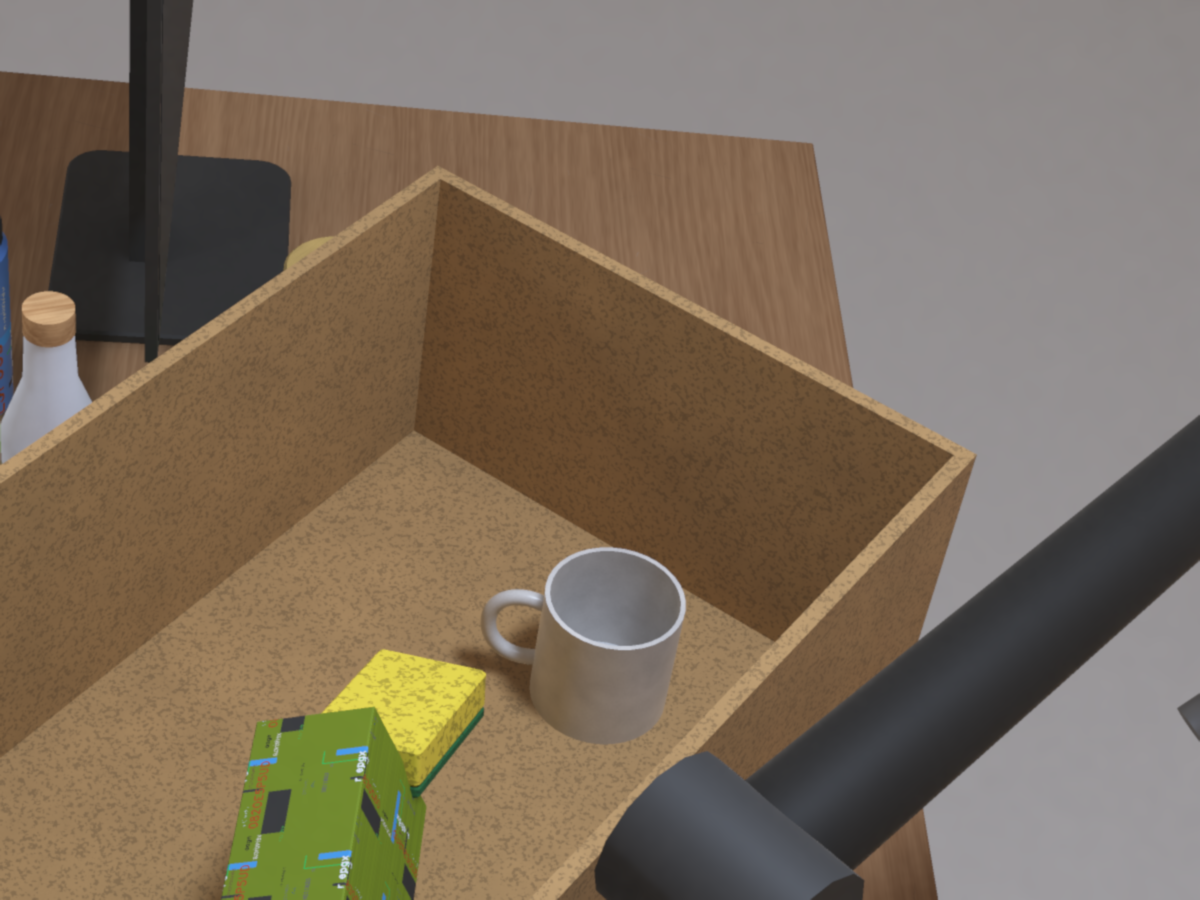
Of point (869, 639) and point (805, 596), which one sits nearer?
point (869, 639)

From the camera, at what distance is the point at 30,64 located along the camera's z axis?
11.824ft

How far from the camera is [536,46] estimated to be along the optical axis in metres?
3.813

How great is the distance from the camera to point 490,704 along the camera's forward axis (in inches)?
60.60

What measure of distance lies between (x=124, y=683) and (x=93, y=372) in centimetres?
29.5

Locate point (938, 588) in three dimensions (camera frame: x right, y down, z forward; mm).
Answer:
(417, 171, 3035)

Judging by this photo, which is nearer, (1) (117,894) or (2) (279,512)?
(1) (117,894)

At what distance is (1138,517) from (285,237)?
90.4cm

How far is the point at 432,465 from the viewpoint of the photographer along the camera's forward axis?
66.69 inches

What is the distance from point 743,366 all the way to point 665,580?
142mm

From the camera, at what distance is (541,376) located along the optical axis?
5.291ft

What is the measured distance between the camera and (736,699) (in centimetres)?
127.3

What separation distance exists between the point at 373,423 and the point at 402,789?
1.518 ft

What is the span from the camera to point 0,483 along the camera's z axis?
1320 mm

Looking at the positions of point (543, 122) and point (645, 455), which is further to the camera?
point (543, 122)

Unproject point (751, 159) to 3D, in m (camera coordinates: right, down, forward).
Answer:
(0.124, -0.238, 2.019)

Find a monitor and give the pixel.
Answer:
(208, 210)

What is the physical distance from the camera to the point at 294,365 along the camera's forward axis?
60.22 inches
